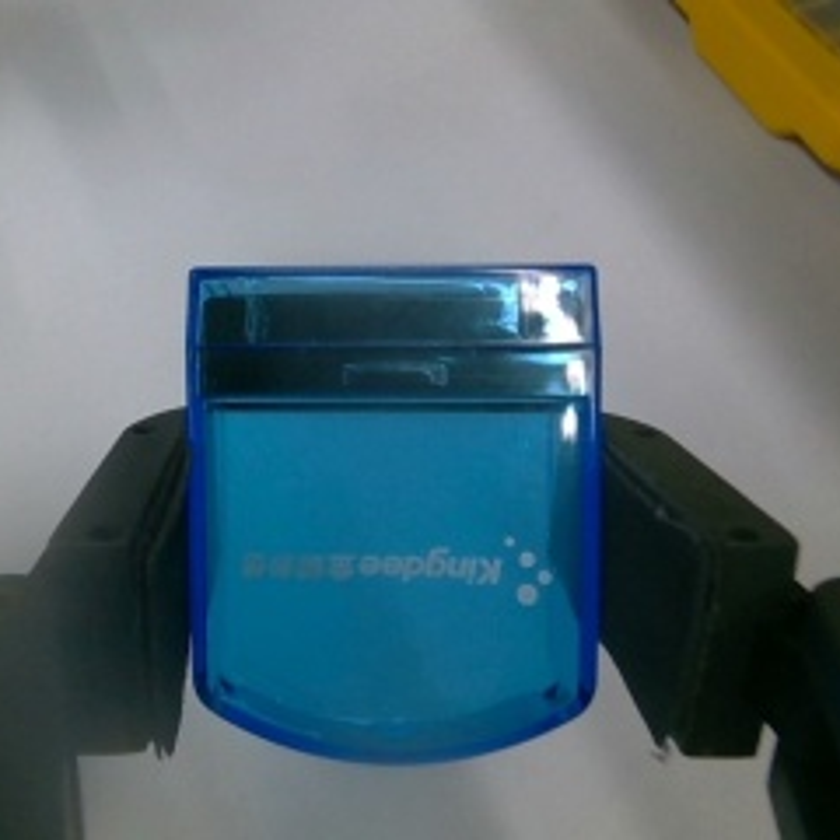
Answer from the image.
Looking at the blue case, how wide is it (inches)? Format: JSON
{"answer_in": 1.7}
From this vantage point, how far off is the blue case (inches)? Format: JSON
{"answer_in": 3.3}
